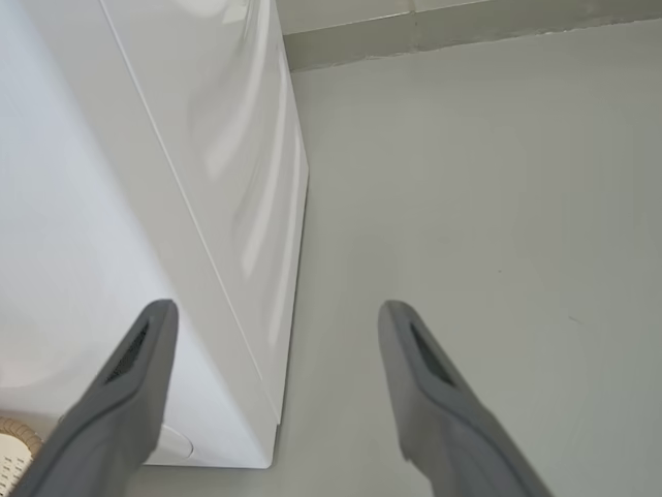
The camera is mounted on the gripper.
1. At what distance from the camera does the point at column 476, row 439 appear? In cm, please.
7.7 cm
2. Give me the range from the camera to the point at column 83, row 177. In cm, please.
21.2 cm
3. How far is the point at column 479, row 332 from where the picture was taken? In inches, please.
22.0 in
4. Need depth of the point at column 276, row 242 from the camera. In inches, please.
20.8 in
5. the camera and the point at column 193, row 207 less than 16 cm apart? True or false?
false
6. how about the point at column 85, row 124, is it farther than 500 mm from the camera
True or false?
false
